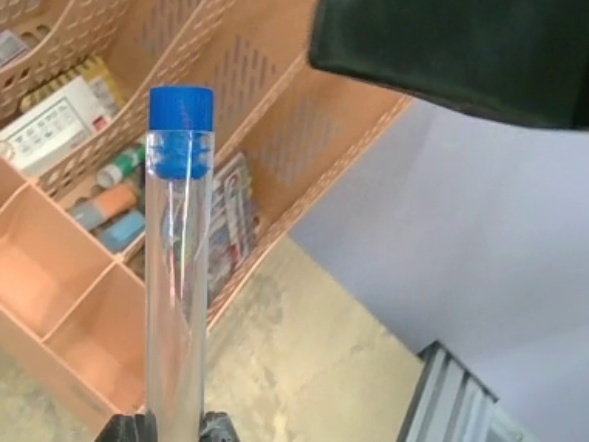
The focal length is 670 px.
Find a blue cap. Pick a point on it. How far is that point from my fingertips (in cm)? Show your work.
Where the fingertips would meet: pixel (176, 429), depth ≈ 14.8 cm
Blue cap: pixel (180, 105), depth ≈ 12.4 cm
Ahead = object depth - fingertip depth = 12.4 - 14.8 = -2.4 cm
Right of the fingertips ≈ 0.2 cm
Down from the fingertips ≈ -6.4 cm
Distance = √(ahead² + right² + down²) = √((-2.4)² + 0.2² + (-6.4)²) = 6.8 cm
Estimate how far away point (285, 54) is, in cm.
57.5
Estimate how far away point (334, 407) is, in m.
0.632
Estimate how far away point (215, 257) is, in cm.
58.2
